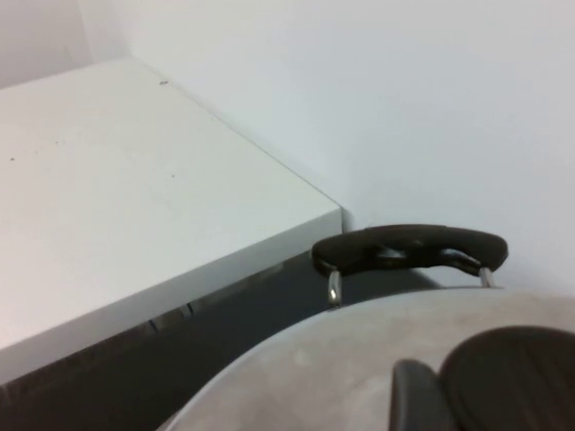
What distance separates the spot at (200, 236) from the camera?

0.578 m

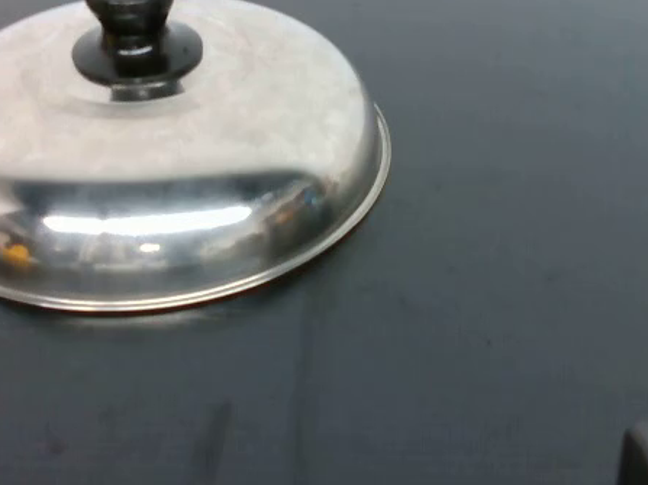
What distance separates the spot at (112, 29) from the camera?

0.367 m

